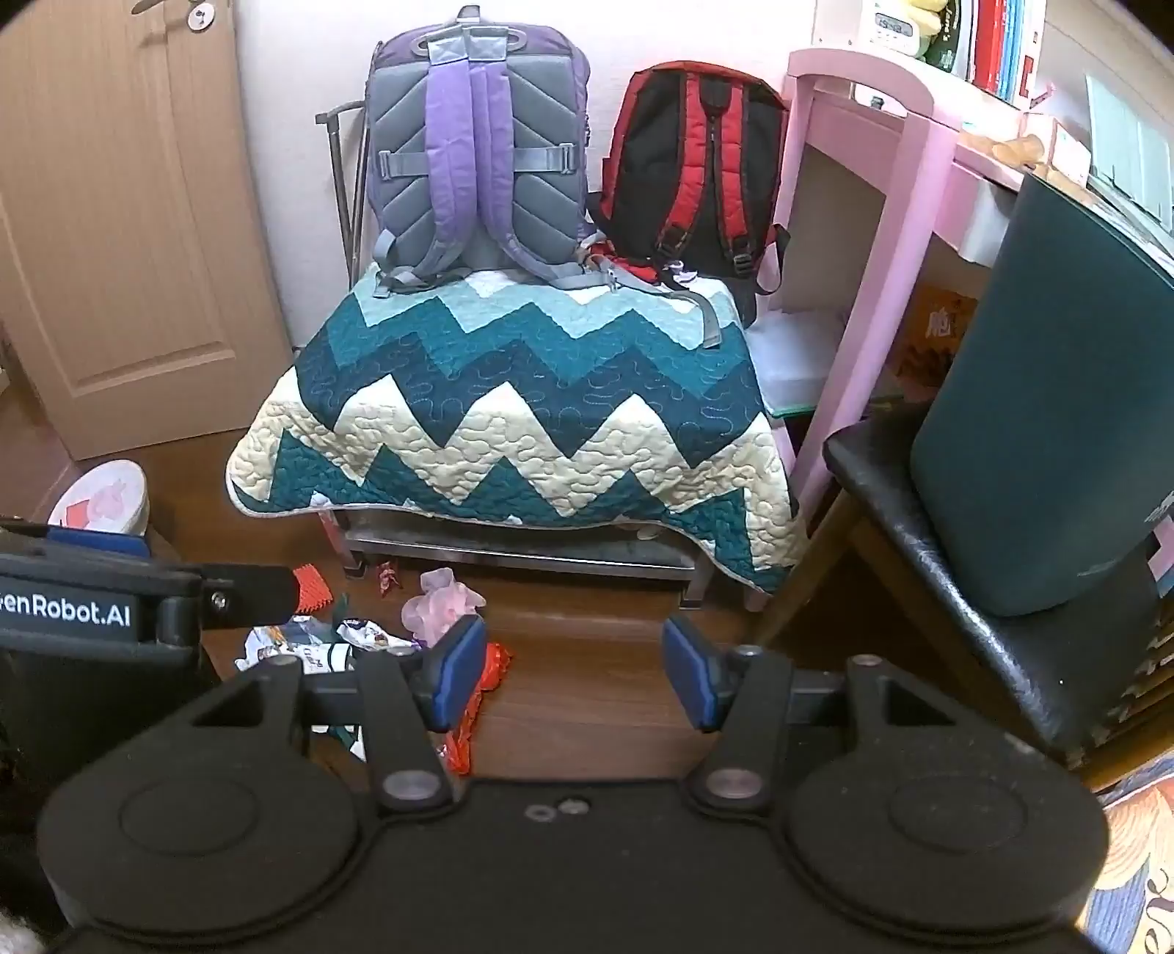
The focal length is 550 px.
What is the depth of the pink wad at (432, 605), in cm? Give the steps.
Actual size ≈ 10.0 cm
Opposite edges: (405, 627), (460, 583)
Size in the image = √((460 - 405)² + (627 - 583)²) = 70 px
Distance = focal length × actual size / size in the image = 550 × 10.0 / 70 = 78.6 cm
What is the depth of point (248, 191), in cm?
73.0
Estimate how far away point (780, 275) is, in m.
0.77
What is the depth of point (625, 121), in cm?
67.8
